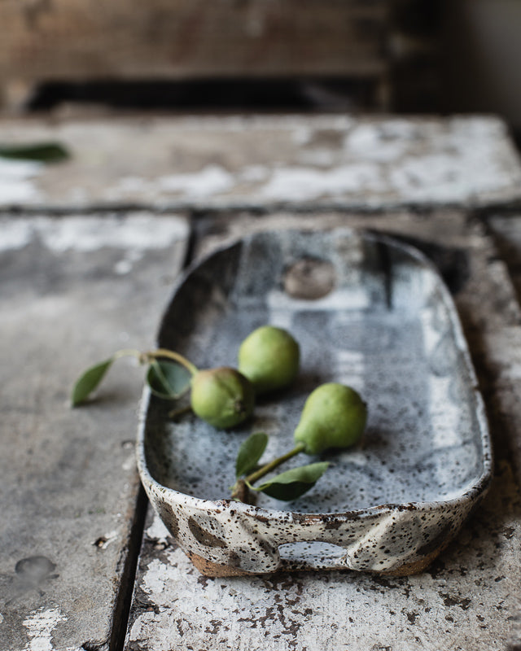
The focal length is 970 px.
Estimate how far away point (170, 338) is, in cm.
71.0
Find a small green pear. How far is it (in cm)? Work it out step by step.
Pixel: (331, 418)
Endpoints: (304, 449), (358, 394)
Size in pixels = √((358 − 304)² + (449 − 394)²) = 77 px
True size ≈ 4.9 cm
Depth = focal length × true size / size in pixels = 970 × 4.9 / 77 = 61.7 cm
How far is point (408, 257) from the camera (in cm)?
75.6
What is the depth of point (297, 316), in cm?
76.0
